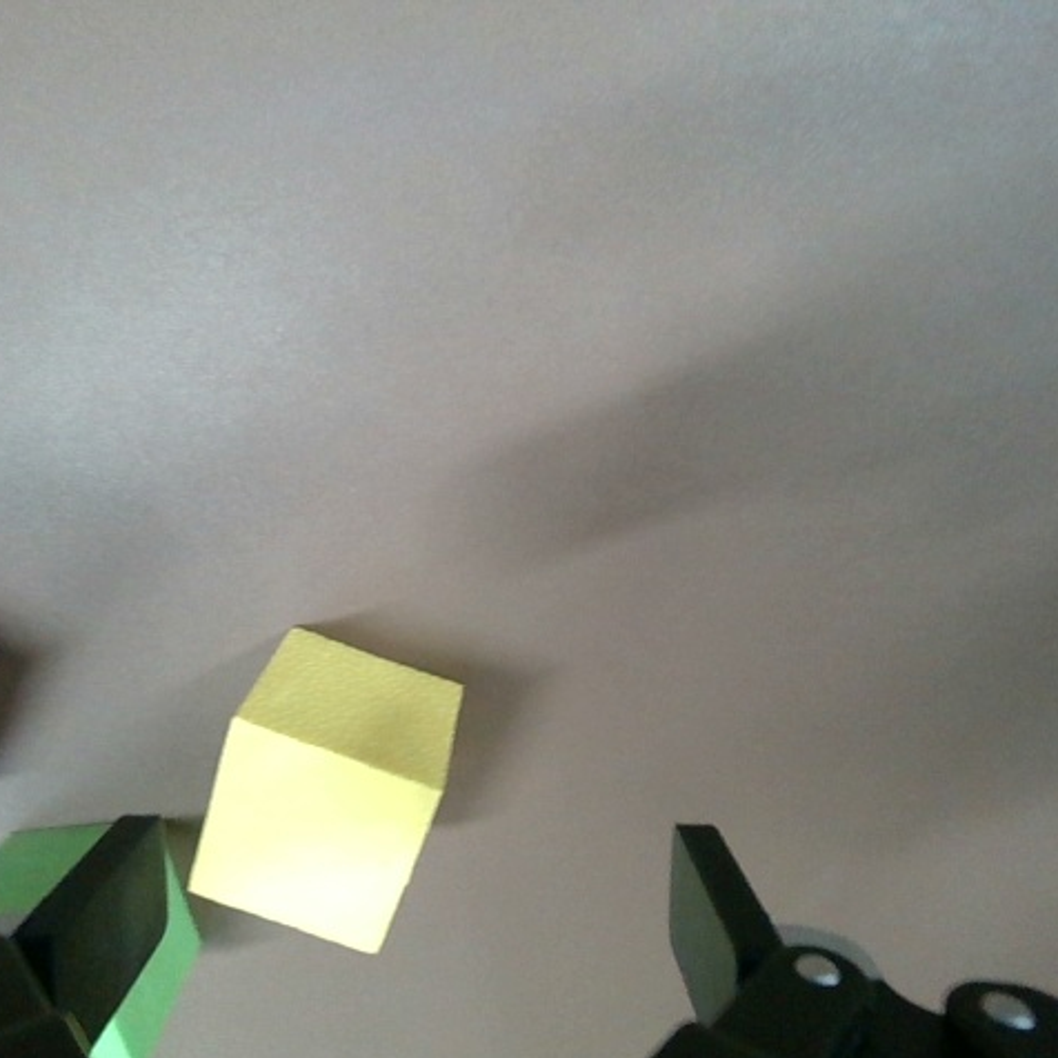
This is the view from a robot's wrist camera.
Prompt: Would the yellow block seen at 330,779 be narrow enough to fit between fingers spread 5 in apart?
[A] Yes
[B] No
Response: [A]

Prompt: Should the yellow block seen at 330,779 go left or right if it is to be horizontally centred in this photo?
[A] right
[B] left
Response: [A]

